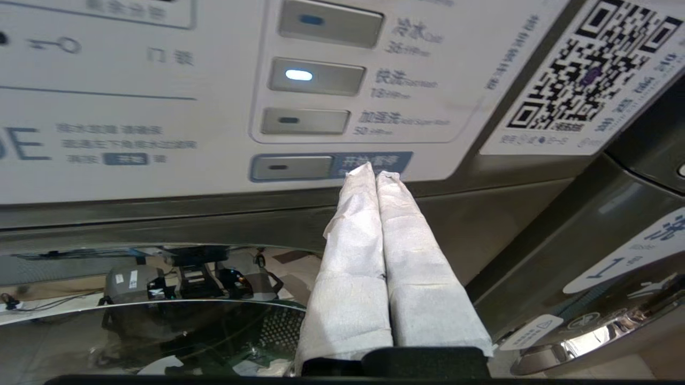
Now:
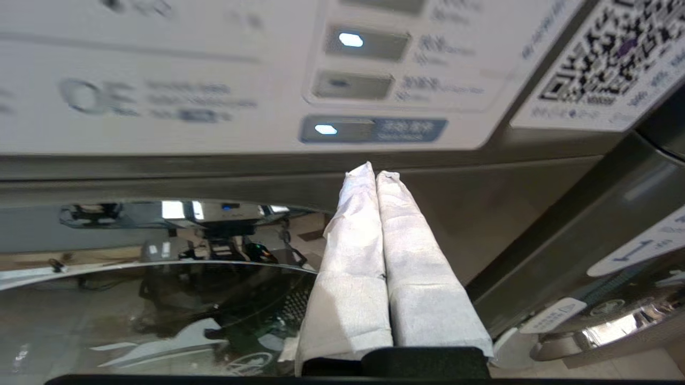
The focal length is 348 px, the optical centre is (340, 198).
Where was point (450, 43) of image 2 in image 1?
[410, 76]
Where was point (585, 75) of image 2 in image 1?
[553, 103]
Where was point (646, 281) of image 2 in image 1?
[619, 293]
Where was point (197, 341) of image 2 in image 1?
hidden
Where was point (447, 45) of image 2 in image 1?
[406, 78]
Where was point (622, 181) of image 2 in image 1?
[593, 201]
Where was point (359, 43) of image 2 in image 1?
[309, 78]
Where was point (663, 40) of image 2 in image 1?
[627, 69]
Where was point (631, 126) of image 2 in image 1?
[599, 150]
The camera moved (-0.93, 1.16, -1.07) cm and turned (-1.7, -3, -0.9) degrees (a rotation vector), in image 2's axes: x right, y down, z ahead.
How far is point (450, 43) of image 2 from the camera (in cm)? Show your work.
Same point in image 1: (410, 76)
Lens distortion: small
With the camera's turn undone = (410, 76) rotated by (1.7, 3, 0.9) degrees = (432, 64)
Shift in y = 64 - 43 = 21 px
Pixels from centre = 64 - 198 = -134 px
Depth = (focal length * move down - pixels from centre * move ahead) / shift = (348 * 1.16 - (-134) * (-1.07)) / 21 = (403.68 - 143.38) / 21 = 260.3 / 21 = 12.4 cm
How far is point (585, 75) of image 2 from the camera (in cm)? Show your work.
Same point in image 1: (553, 103)
Lens distortion: small
With the camera's turn undone = (553, 103) rotated by (1.7, 3, 0.9) degrees = (583, 92)
Shift in y = 92 - 75 = 17 px
Pixels from centre = 92 - 198 = -106 px
Depth = (focal length * move down - pixels from centre * move ahead) / shift = (348 * 1.16 - (-106) * (-1.07)) / 17 = (403.68 - 113.42) / 17 = 290.26 / 17 = 17.1 cm
